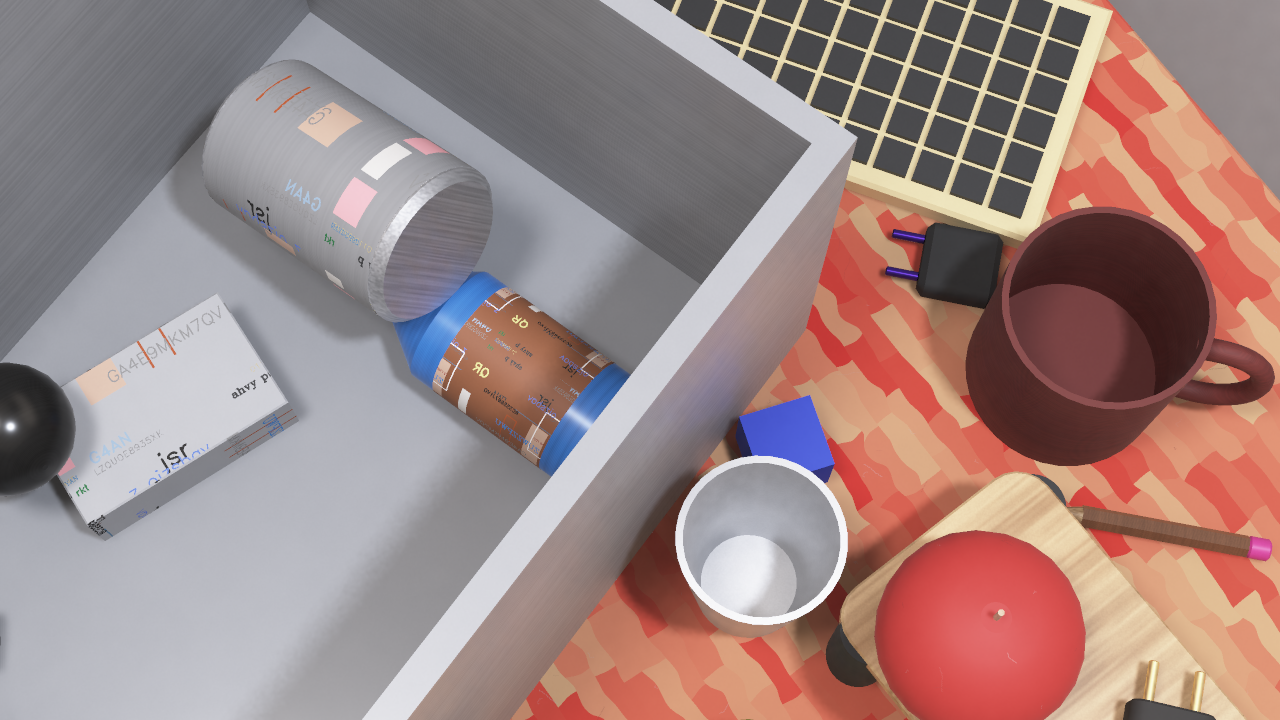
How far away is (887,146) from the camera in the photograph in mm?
934

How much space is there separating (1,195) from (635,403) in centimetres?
31.0

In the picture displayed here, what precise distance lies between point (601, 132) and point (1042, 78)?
23.4 cm

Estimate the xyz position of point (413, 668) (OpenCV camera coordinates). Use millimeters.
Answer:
(-75, 102, 656)

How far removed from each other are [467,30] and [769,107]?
18.4 centimetres

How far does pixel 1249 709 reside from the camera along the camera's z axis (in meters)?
0.872

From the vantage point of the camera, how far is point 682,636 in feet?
2.889

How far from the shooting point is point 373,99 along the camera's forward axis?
3.133 feet

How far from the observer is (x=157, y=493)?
0.876 m

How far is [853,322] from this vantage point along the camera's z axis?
92.5 cm

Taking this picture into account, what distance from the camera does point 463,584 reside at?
0.884m

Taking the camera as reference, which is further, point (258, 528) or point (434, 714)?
point (258, 528)

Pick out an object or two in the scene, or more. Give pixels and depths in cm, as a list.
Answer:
- mug [1099,338]: 92.0 cm
- box [167,416]: 87.4 cm

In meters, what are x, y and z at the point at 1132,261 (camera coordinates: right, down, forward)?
(0.219, -0.044, 0.880)

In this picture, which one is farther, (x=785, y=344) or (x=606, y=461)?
(x=785, y=344)

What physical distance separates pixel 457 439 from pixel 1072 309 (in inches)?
11.48

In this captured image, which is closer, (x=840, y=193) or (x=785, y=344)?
(x=840, y=193)

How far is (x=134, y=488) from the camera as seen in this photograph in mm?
864
